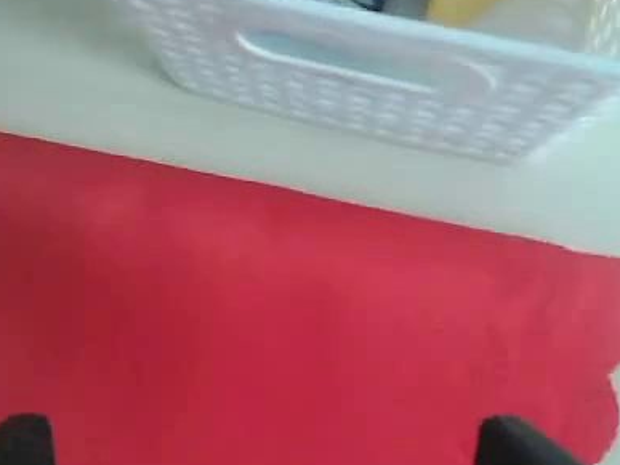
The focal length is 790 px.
### Find the distance between the red cloth @ (233, 316) and the camera. Measure in cm. Answer in JSON.
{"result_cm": 22.8}

### How far from the camera would you say the point at (287, 63) is? Measure in cm. Answer in JSON.
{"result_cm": 20.0}

### Please tell me the depth of the point at (26, 63) as seen from the camera. Measure in cm. Answer in JSON.
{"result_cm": 25.4}

### What is the depth value of the point at (197, 440)? Measure in cm. Answer in JSON.
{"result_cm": 22.2}

### What distance is there between the point at (462, 295) and the red cloth @ (233, 316)? Measure in cm. Answer in JSON.
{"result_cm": 6.6}

